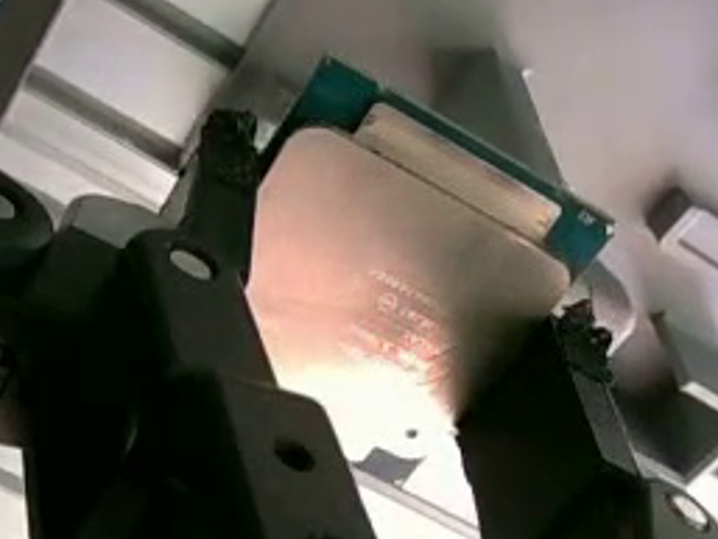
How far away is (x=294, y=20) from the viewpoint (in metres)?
0.343

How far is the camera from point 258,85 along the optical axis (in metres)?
0.353

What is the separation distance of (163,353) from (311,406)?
0.013m

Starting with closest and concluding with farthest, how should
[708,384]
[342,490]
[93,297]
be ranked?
[342,490], [93,297], [708,384]

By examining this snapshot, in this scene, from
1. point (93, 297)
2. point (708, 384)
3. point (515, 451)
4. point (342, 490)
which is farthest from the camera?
point (708, 384)

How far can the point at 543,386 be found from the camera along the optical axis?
0.149m

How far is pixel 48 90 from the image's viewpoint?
1.176 ft

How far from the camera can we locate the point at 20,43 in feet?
1.084

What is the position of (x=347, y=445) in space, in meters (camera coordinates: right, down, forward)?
(-0.002, 0.025, 0.157)

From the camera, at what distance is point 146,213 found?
127 mm

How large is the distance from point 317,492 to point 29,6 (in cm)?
27.7

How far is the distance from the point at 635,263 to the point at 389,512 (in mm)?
144

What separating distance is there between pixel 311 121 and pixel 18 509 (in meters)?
0.357

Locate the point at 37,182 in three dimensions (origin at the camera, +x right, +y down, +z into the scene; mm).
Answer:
(-109, -29, 374)

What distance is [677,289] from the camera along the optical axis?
1.284 feet

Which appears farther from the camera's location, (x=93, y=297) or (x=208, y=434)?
(x=93, y=297)

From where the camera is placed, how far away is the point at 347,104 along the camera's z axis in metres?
0.135

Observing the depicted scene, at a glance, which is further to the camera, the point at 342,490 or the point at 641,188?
the point at 641,188

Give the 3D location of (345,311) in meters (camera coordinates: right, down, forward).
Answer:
(-0.002, 0.006, 0.151)

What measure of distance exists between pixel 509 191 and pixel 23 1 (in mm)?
229

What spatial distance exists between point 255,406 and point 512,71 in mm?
270

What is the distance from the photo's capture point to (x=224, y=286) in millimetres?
109
